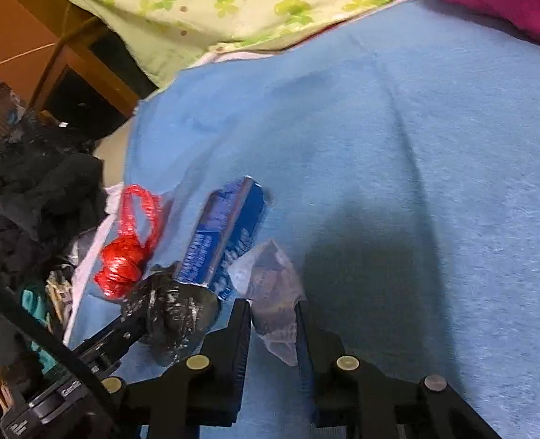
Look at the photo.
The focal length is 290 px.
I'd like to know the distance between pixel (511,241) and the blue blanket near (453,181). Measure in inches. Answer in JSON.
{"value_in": 2.1}
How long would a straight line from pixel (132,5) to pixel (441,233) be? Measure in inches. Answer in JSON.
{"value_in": 36.0}
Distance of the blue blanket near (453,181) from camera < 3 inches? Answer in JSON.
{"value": false}
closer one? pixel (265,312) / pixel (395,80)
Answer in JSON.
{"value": "pixel (265,312)"}
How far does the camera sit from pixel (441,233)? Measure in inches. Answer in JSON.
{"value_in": 5.5}
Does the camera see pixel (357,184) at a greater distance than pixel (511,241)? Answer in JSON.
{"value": true}
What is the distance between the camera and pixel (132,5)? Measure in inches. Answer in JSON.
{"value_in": 23.4}
